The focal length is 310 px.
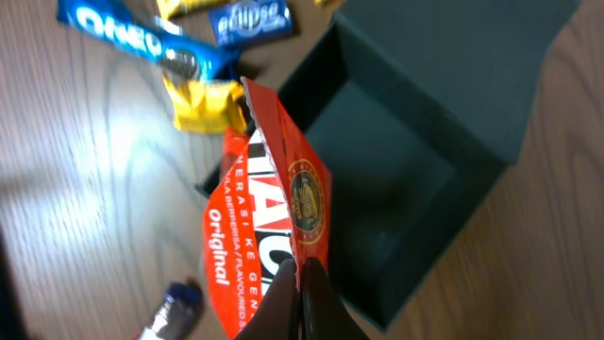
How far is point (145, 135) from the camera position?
317 millimetres

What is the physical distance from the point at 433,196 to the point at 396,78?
0.144 m

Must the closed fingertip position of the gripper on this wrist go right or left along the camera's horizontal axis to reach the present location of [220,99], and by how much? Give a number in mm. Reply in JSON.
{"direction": "left", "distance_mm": 71}

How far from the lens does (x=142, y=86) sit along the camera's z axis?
12.47 inches

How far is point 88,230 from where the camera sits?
1.022ft

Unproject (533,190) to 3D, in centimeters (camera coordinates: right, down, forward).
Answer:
(26.9, 2.5, 34.8)

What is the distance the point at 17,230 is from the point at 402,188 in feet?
1.315

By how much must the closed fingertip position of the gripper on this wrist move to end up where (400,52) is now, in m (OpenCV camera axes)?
(0.086, -0.134, 0.165)

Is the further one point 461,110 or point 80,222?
point 80,222

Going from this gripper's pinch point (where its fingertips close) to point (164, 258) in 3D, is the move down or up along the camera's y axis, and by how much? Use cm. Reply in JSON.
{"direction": "down", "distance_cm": 5.8}

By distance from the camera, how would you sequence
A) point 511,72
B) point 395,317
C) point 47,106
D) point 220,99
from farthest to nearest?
1. point 511,72
2. point 47,106
3. point 220,99
4. point 395,317

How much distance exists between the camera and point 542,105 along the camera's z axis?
349 millimetres

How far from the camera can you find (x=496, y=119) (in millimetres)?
268

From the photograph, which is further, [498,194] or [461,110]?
[498,194]

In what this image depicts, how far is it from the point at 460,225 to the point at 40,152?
1.340ft

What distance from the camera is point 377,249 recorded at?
13.08 inches

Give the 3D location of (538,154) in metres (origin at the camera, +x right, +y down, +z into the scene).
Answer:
(0.275, -0.016, 0.348)

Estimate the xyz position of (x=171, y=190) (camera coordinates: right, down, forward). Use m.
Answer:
(-0.133, 0.022, 0.318)

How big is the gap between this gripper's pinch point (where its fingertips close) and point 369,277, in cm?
26.2

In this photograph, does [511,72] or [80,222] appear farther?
[511,72]

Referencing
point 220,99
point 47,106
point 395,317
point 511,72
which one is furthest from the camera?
point 511,72

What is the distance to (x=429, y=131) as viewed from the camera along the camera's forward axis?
1.005ft

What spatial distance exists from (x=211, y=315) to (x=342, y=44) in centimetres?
30.0

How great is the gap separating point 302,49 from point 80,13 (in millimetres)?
211

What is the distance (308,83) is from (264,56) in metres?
0.072

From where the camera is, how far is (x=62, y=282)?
1.015 ft

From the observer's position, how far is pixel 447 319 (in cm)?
33.9
